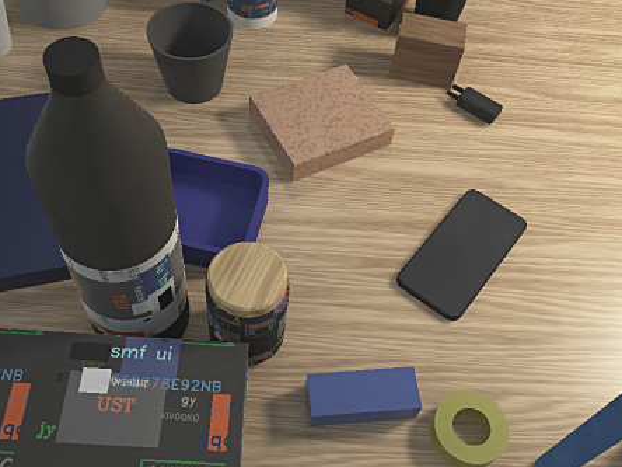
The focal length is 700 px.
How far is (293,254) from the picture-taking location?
0.685 meters

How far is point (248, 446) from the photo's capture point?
0.579 m

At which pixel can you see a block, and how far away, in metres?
(427, 51), 0.784 metres

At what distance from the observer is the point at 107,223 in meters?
0.436

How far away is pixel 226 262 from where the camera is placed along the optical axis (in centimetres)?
54.9

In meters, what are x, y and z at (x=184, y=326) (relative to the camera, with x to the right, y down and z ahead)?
(-0.113, 0.083, 0.622)

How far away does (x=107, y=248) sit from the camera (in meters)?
0.460

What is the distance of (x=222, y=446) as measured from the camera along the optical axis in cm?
50.5

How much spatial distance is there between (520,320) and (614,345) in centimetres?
8.8

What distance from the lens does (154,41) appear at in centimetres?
74.6

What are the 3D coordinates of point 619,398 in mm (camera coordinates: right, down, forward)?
(200, 107, 460)

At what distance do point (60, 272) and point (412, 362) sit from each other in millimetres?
330

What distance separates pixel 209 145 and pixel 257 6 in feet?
0.635

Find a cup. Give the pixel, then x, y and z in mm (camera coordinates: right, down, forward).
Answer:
[191,39], at (-135, -217, 788)

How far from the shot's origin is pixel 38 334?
0.540 m
